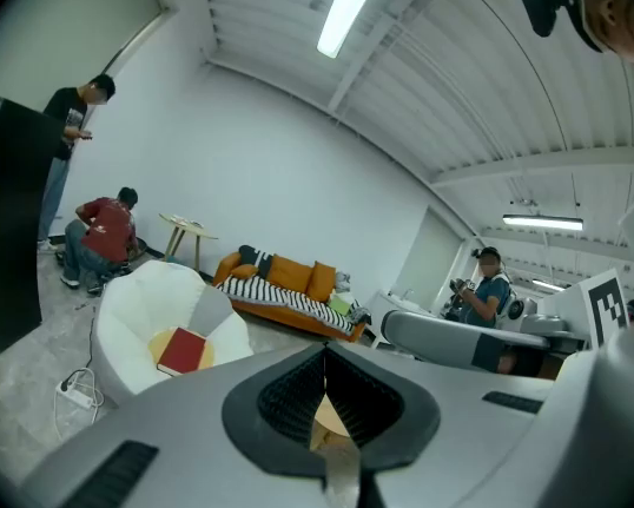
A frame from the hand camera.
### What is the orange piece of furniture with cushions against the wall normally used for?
It is a sofa, normally used for sitting or lounging on.

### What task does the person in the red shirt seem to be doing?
They seem to be crouching down to work on something near the floor.

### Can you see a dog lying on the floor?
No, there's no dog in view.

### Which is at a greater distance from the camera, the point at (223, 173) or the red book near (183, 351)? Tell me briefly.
Probably the point at (223, 173).

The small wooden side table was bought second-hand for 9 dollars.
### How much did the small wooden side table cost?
9 dollars

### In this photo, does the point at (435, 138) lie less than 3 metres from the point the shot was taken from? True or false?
True.

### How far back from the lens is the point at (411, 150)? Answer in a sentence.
The point at (411, 150) sits about 2.25 metres away.

